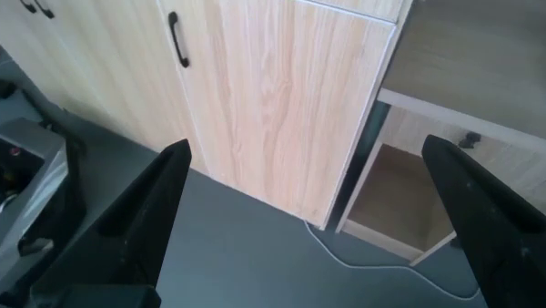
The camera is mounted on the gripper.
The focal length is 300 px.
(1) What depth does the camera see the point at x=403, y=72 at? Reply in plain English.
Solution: Estimated at 54.2 cm.
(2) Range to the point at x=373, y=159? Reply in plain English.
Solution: The camera is 70.2 cm from the point at x=373, y=159.
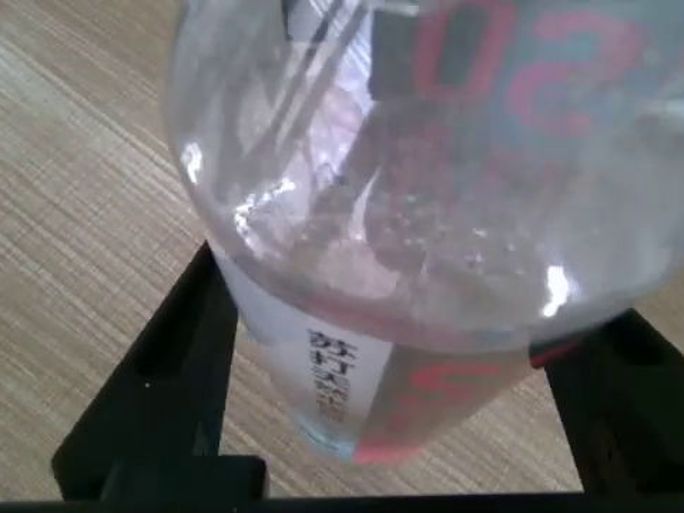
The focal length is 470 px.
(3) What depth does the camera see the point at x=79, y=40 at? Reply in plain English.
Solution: Estimated at 22.5 cm.
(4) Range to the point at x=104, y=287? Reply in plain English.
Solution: The camera is 18.9 cm from the point at x=104, y=287.
